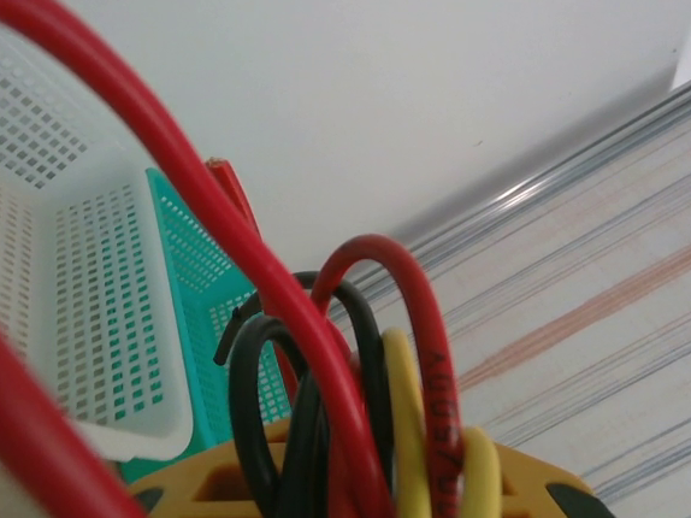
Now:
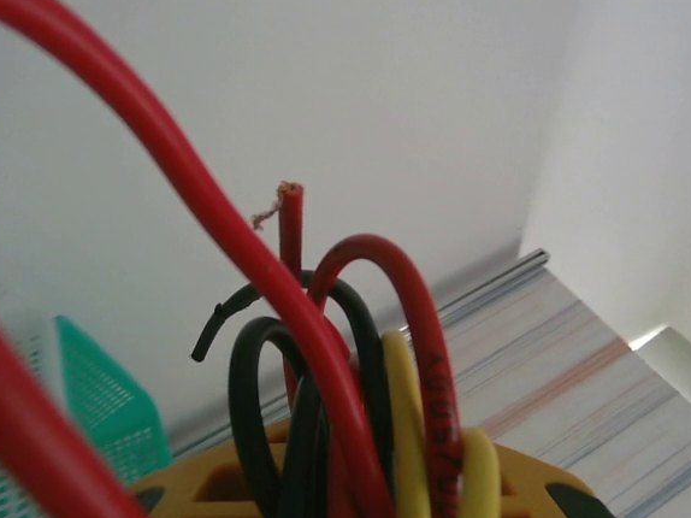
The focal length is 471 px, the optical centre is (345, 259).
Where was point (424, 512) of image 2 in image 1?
on the gripper
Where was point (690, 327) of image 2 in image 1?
out of view
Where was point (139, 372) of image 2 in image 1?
hidden
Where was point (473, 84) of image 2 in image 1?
out of view
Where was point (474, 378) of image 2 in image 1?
[610, 235]
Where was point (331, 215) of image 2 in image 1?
[433, 43]
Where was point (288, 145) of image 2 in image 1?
out of view
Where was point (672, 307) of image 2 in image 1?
out of view
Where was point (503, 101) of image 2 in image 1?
out of view
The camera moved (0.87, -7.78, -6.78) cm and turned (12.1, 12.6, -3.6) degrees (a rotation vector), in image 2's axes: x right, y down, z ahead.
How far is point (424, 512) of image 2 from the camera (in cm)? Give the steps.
Same point in image 1: it moves with the camera, so can't triangulate
Depth ≈ 5.8 cm
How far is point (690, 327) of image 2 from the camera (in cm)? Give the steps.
Same point in image 1: out of view, so can't triangulate
Depth ≈ 208.0 cm
